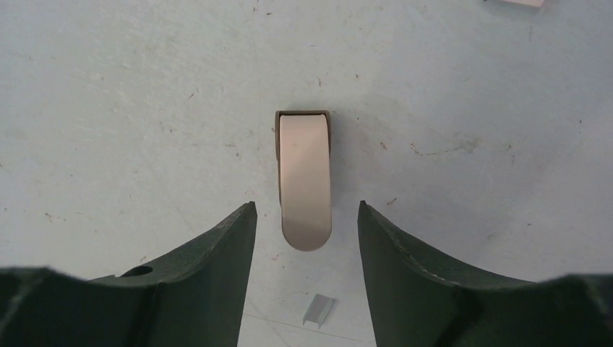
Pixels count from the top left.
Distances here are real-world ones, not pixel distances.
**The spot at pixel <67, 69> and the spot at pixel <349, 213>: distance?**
17.1 cm

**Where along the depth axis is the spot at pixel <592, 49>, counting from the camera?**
16.3 cm

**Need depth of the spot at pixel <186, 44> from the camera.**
15.4 cm

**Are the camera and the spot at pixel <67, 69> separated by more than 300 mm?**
Nope

